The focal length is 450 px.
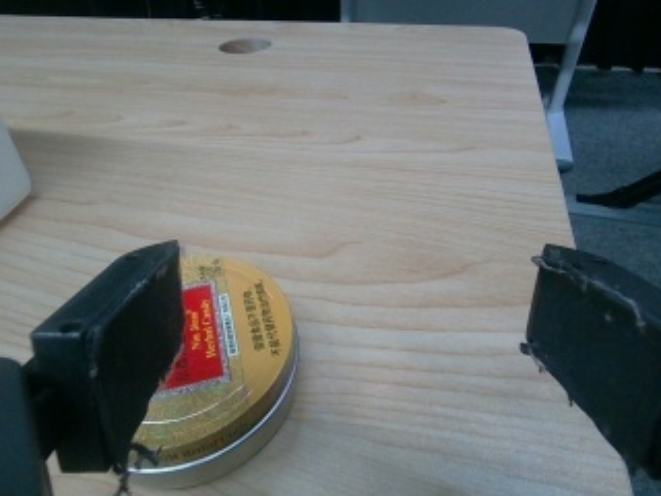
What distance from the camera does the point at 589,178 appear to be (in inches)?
49.95

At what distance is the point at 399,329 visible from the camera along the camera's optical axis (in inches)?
6.41

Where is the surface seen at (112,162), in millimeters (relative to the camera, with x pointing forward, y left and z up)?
(258, 128, 51)

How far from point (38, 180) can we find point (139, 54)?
0.715 feet

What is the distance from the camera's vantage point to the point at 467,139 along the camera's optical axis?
0.269 metres

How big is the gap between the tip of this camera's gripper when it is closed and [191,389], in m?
0.053

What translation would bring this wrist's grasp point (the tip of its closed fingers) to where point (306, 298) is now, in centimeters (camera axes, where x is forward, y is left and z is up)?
(6.2, 1.3, -1.3)

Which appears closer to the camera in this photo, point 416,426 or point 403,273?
point 416,426

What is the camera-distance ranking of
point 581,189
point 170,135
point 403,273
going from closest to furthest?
point 403,273 < point 170,135 < point 581,189

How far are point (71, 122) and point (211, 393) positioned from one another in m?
0.265

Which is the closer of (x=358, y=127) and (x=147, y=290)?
(x=147, y=290)

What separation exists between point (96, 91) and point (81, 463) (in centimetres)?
34.9

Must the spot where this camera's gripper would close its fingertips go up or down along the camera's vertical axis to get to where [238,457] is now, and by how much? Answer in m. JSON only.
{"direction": "down", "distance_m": 0.051}

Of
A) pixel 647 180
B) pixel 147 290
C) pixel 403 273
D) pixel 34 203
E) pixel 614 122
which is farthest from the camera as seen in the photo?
pixel 614 122

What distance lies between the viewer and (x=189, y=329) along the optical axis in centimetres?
13.4

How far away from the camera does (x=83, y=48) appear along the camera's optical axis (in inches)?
16.86

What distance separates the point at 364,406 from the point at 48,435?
96 millimetres

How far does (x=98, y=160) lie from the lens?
260mm

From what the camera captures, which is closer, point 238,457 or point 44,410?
point 44,410

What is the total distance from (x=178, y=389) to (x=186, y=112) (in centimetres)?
23.7

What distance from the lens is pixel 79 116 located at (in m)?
0.308

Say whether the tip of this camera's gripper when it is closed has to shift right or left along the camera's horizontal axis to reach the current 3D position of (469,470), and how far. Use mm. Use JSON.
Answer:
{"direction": "right", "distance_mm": 35}

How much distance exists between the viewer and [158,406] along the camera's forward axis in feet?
0.378

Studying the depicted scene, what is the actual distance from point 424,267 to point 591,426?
7.9 cm

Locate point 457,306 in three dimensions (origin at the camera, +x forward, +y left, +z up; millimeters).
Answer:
(171, -48, -22)

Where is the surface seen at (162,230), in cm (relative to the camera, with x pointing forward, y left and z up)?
(20.8, 7.9, 0.8)

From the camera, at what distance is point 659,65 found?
68.50 inches
